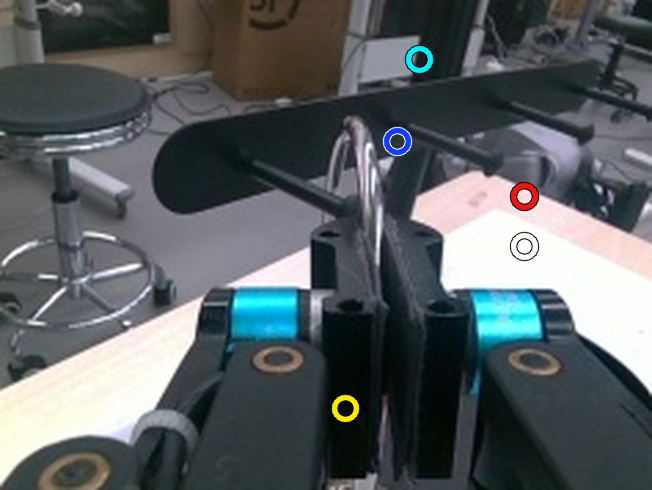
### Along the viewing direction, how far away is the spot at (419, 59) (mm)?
1318 millimeters, roughly.

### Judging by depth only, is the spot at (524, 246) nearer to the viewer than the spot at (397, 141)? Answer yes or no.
no

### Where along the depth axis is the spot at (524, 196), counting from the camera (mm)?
Depth: 650 millimeters.

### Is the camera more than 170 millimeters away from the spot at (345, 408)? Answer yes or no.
no

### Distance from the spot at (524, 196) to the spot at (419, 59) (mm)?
About 755 millimeters, straight-line.

